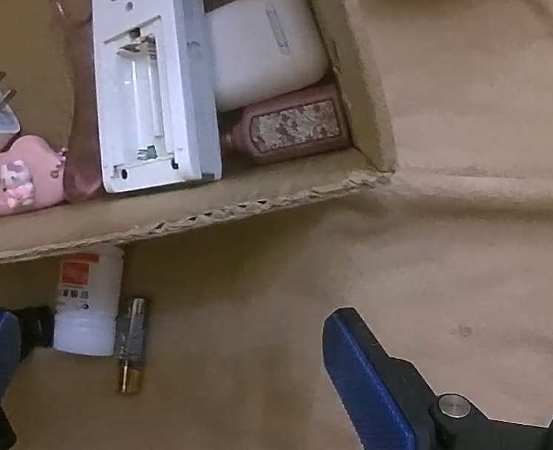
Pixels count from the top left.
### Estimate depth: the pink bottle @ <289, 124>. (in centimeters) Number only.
17.3

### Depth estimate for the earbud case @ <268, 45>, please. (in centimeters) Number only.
16.0

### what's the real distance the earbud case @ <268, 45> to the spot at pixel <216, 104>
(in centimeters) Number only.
3.0

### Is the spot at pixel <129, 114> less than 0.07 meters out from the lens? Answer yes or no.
No.

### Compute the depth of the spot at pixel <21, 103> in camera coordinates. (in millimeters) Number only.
197

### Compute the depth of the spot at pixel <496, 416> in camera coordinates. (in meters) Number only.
0.151

